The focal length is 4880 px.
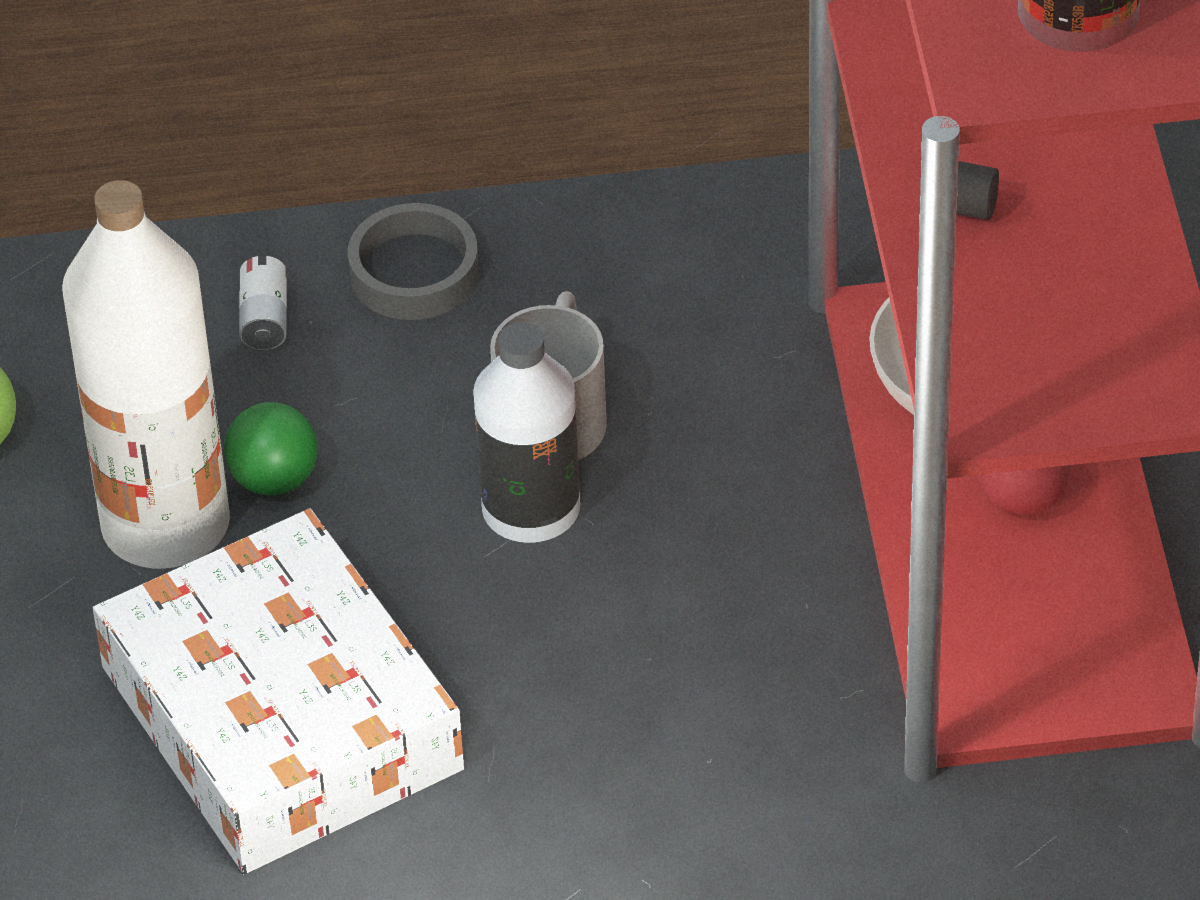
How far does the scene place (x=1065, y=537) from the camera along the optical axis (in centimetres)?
326.4

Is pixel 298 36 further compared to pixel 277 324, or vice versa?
pixel 298 36

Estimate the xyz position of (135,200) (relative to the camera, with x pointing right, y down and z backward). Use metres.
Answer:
(-0.293, -0.158, -3.082)

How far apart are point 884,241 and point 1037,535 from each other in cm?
30.2

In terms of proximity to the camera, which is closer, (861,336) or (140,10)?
(861,336)

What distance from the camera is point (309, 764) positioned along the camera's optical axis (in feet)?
10.140

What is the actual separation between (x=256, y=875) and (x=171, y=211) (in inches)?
71.45

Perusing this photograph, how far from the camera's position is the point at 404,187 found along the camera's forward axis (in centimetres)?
485.6

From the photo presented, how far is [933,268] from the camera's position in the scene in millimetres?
2791

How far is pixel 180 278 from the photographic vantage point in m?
3.124

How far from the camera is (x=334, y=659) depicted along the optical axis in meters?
3.147

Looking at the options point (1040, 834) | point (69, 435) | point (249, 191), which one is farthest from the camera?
point (249, 191)

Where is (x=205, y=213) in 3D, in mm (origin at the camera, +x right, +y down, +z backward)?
(-391, -235, -4840)

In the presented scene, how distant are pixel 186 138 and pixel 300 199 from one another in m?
0.149

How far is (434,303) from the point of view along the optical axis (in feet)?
11.239

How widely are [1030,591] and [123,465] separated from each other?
0.605 m

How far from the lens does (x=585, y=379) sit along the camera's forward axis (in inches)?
129.45
